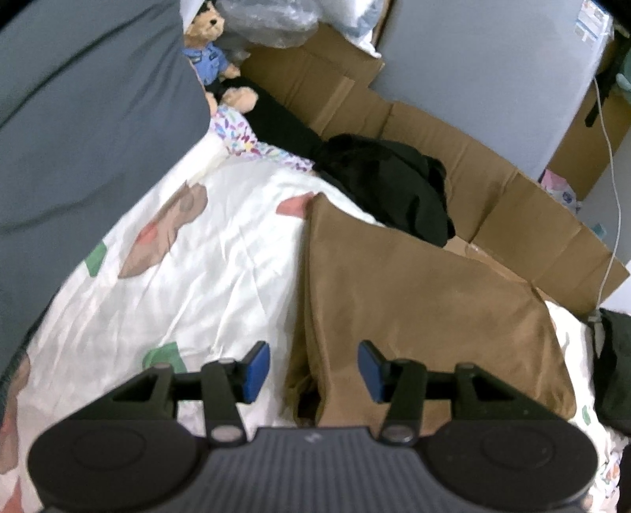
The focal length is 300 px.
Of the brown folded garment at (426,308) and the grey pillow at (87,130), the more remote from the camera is the brown folded garment.
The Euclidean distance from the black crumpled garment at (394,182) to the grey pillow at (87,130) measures 47.6 cm.
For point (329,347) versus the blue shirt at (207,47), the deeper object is the blue shirt at (207,47).
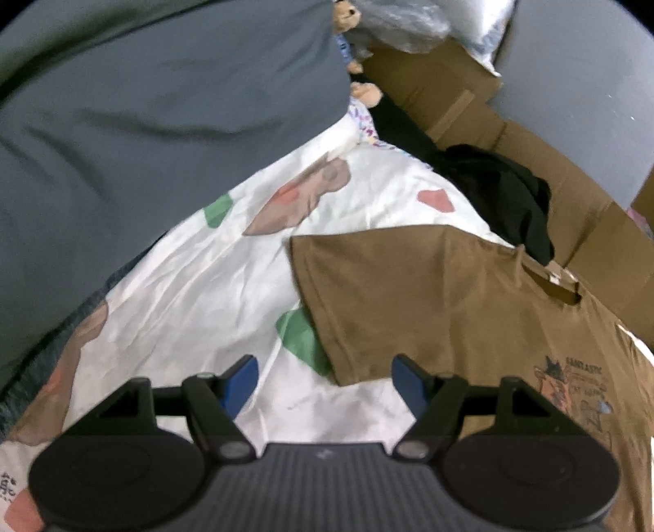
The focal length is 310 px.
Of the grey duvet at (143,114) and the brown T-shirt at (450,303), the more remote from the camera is the brown T-shirt.
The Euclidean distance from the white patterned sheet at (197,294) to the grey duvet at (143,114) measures 17.9 cm.
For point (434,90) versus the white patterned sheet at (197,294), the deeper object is point (434,90).
